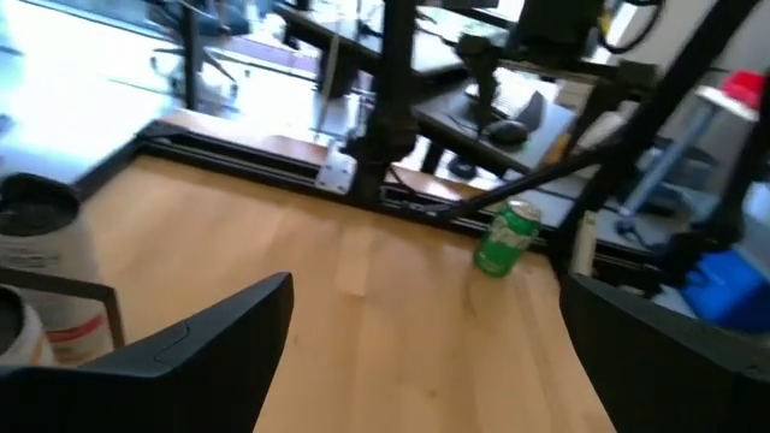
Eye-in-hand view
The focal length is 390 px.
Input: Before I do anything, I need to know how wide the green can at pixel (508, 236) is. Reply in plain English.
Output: About 6.0 cm.
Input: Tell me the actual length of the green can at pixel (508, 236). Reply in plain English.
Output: About 12.8 cm.
